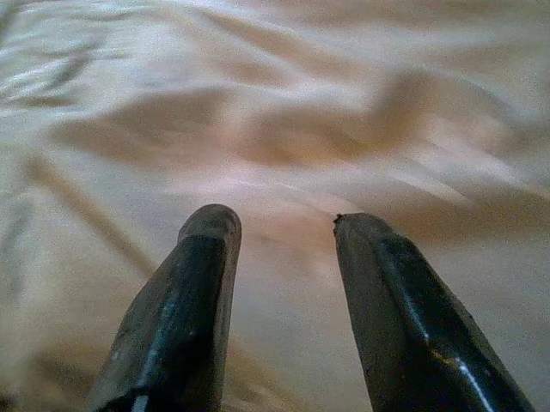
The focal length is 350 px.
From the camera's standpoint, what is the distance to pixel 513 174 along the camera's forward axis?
14.5 cm

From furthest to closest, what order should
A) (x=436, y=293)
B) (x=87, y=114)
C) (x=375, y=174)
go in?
(x=87, y=114), (x=375, y=174), (x=436, y=293)

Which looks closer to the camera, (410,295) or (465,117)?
(410,295)

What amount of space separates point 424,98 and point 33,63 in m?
0.249

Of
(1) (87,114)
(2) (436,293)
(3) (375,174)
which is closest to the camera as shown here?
(2) (436,293)

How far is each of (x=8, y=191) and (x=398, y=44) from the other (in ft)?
0.794

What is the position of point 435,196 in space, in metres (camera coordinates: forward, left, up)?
(0.149, -0.071, 0.003)

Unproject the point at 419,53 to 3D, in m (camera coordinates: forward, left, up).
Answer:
(0.185, -0.080, 0.082)

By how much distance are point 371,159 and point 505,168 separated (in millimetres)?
57

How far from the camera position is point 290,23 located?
21.1cm

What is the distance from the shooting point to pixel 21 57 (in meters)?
0.237

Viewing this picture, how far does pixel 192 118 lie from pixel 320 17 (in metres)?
0.103

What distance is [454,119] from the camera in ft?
0.538

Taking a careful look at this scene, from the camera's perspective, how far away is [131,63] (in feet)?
0.698

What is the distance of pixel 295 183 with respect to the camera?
0.165 meters

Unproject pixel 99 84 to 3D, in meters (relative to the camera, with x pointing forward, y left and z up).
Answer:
(0.205, 0.104, 0.072)

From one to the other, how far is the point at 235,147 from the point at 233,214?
0.084 metres

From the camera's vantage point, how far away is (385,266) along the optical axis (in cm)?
6.7

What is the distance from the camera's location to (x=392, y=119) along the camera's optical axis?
170mm

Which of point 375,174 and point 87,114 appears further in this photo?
point 87,114

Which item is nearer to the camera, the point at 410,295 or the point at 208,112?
the point at 410,295

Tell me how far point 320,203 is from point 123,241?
100 mm

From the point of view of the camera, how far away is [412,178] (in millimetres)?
155
